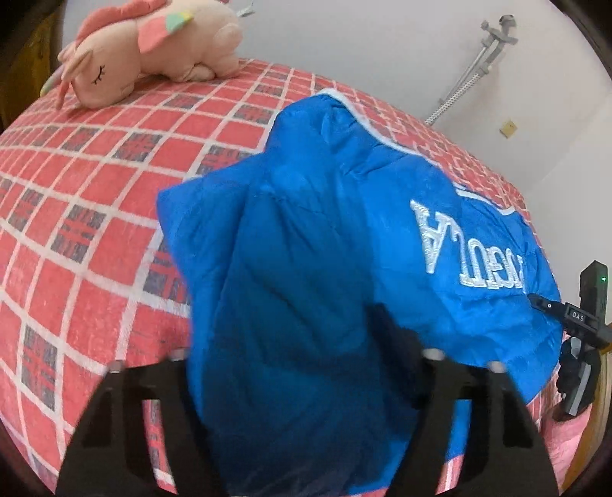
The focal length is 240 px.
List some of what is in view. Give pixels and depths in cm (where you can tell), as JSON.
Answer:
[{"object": "blue padded jacket", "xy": [329, 268], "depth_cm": 11.7}, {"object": "red checked bed", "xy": [88, 191]}]

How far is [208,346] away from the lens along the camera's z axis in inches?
3.24

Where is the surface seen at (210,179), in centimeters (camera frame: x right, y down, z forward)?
(-5.9, -4.4, 13.0)

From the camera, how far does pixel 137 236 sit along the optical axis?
4.94 inches

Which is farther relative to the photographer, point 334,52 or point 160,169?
point 334,52

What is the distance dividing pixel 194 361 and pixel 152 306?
57 millimetres

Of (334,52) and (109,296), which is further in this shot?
(334,52)

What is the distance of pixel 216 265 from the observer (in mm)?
108

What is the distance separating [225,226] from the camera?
11.7 cm

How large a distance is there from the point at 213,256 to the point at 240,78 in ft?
1.12

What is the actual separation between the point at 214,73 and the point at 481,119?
3.581 feet

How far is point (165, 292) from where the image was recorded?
0.384 ft

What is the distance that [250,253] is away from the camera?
0.357 feet

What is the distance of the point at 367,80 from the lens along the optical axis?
2.262ft

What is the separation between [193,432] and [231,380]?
0.03 meters

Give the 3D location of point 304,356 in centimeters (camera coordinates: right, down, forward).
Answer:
(-0.1, 4.5, 9.5)

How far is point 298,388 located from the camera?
0.278ft

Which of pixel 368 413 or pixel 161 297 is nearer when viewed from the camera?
pixel 368 413
